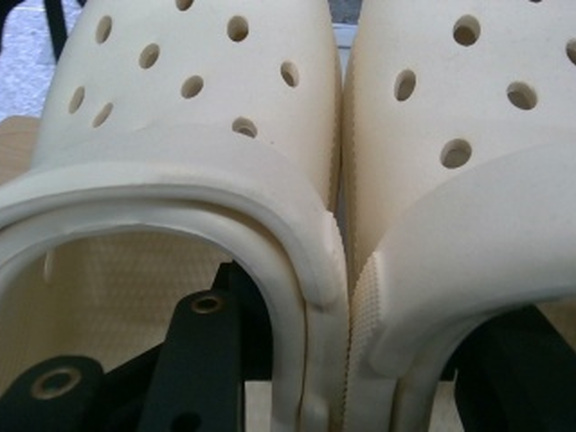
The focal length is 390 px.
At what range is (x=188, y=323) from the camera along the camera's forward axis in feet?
0.219

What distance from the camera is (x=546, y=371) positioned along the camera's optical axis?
2.11 inches

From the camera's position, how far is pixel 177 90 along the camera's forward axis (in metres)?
0.088

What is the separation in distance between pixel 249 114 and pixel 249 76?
0.011 metres

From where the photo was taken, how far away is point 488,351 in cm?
6.1

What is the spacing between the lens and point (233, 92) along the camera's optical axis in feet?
0.284

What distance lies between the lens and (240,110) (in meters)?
0.085

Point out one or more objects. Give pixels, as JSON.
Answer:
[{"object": "clogs", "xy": [339, 180]}]

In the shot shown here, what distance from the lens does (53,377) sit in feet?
0.194

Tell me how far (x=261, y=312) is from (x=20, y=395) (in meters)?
0.039

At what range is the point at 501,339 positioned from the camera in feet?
0.198

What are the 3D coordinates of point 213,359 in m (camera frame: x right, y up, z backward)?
(-0.011, -0.021, -0.059)

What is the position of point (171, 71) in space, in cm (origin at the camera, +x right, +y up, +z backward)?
(-2.7, 3.3, -9.0)
